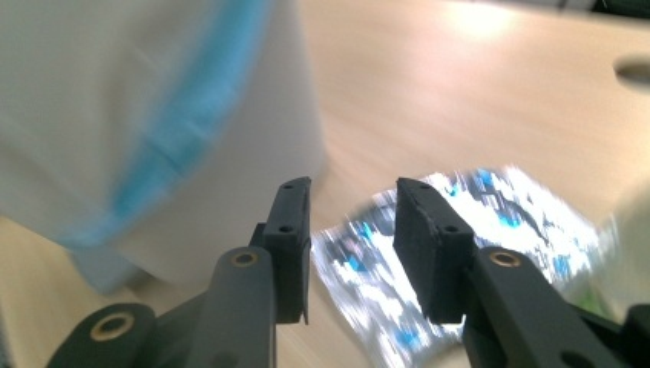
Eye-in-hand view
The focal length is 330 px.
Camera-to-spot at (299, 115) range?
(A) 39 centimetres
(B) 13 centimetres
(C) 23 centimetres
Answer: (C)
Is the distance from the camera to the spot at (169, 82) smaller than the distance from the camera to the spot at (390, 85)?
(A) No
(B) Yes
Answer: (B)
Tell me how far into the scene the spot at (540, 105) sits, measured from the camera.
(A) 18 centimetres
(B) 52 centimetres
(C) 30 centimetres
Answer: (C)
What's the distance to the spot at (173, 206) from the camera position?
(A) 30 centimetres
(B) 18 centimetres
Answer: (B)
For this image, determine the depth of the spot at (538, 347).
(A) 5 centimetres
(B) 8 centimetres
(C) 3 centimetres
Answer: (A)
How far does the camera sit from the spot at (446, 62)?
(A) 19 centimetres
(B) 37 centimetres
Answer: (B)
